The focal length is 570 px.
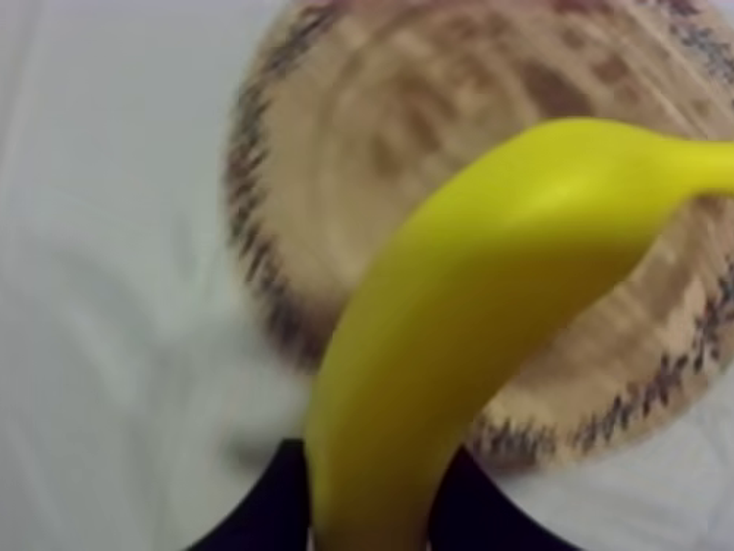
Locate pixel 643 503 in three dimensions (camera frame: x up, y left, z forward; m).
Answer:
(-0.149, -0.182, 0.318)

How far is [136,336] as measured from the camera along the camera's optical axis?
0.41 meters

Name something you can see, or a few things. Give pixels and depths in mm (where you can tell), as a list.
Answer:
- banana (479, 308)
- round wooden board (347, 131): 334 mm

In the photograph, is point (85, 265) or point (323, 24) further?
point (85, 265)

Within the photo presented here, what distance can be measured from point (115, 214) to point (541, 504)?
36.7 centimetres

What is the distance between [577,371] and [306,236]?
7.29 inches

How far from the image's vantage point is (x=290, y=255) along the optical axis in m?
0.36

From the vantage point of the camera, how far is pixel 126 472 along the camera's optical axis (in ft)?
1.41

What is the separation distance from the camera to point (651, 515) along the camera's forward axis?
318mm

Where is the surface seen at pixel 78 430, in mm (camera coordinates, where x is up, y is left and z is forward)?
(-135, 252, 437)

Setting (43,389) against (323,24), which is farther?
(43,389)

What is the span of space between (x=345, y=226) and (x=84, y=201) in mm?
217

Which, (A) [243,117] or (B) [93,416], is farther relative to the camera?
(B) [93,416]

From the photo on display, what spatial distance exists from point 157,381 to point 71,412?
0.11 m

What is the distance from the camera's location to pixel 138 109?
37.7 centimetres

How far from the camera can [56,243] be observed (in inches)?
15.81

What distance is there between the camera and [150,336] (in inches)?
15.80

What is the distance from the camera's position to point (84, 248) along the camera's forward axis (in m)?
0.41
